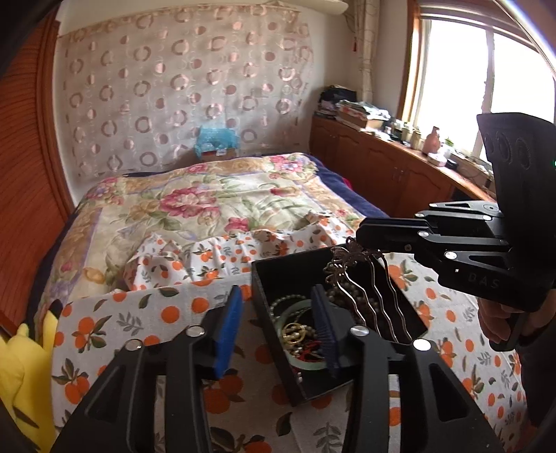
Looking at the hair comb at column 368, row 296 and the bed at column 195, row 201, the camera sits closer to the hair comb.
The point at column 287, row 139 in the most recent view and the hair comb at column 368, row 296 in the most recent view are 2046 millimetres apart.
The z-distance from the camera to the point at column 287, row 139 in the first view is 1982 millimetres.
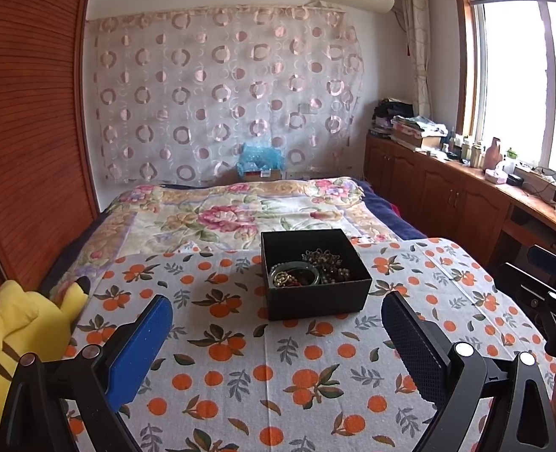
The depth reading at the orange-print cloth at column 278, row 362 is 261 millimetres.
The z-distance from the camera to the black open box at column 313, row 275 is 365 millimetres.
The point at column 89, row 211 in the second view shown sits 1061 millimetres from the camera.
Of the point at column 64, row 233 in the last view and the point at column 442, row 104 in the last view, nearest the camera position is the point at column 64, row 233 in the last view.
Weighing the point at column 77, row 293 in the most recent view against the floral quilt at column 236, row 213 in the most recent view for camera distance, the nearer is the point at column 77, row 293 in the most recent view.
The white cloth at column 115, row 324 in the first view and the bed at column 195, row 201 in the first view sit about 786 millimetres from each other.
